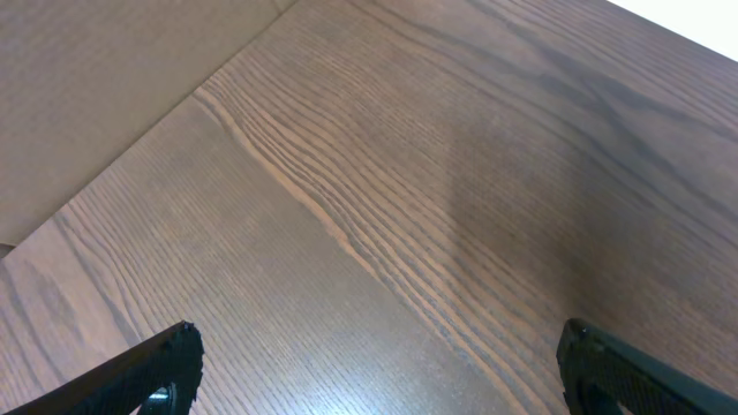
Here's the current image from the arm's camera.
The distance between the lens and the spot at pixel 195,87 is 415 mm.
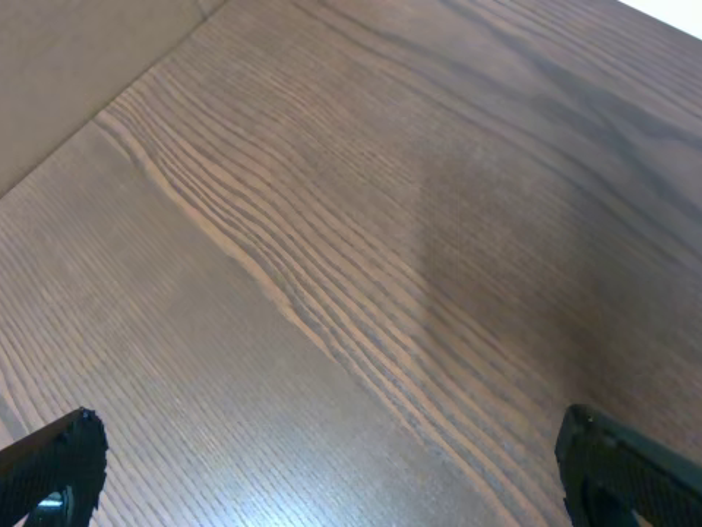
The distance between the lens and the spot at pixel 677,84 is 350 mm.
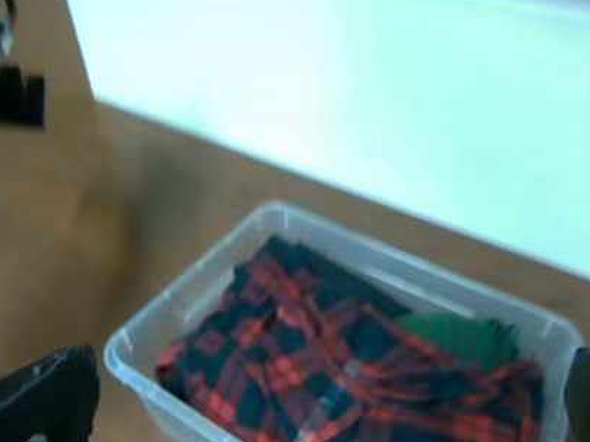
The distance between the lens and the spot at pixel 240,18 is 784 mm.
